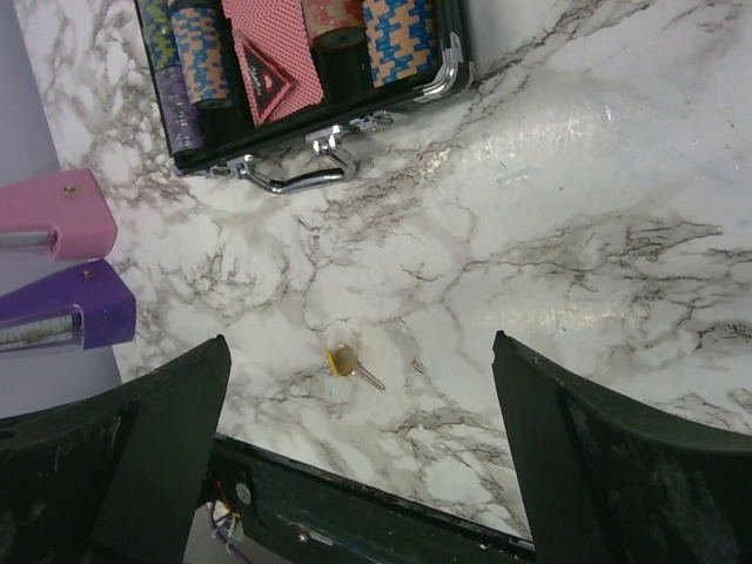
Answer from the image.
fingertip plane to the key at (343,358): 12.0 cm.
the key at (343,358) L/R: Left.
